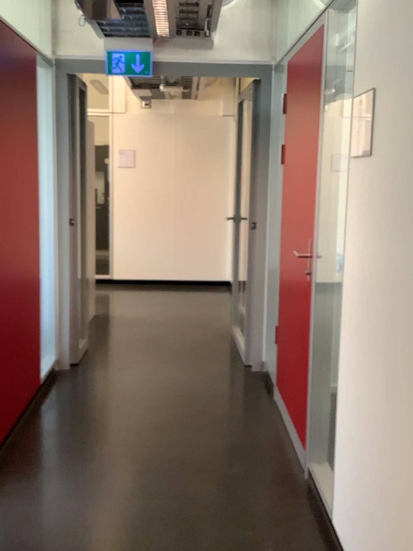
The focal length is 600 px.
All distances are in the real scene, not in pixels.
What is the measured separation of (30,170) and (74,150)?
990 mm

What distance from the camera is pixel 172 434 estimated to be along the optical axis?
131 inches

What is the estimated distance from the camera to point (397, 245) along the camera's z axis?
1667mm

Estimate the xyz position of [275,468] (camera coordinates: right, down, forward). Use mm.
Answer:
(337, 944, 2996)

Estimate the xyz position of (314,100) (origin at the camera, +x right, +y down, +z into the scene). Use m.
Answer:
(0.54, -0.87, 2.96)

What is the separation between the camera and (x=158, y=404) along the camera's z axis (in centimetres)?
374

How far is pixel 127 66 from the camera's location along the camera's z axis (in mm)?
4064

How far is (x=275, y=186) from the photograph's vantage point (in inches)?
144

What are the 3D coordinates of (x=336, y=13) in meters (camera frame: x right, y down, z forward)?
(0.54, -1.08, 2.44)

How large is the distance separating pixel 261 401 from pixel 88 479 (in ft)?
4.44

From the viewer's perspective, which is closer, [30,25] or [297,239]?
[297,239]

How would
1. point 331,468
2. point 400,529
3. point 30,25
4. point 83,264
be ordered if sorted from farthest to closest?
point 83,264 → point 30,25 → point 331,468 → point 400,529

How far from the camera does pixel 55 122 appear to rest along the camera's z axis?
400 cm

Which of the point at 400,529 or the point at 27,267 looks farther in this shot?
the point at 27,267

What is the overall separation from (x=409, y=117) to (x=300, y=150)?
162 cm

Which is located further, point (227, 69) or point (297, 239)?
point (227, 69)

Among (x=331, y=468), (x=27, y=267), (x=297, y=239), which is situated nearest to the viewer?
(x=331, y=468)

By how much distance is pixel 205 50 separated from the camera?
156 inches

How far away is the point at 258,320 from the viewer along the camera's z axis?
13.6ft

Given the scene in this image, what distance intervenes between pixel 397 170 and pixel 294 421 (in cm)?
187

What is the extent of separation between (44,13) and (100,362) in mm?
2485

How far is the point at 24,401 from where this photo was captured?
3.53 meters

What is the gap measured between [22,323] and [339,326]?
6.22 feet
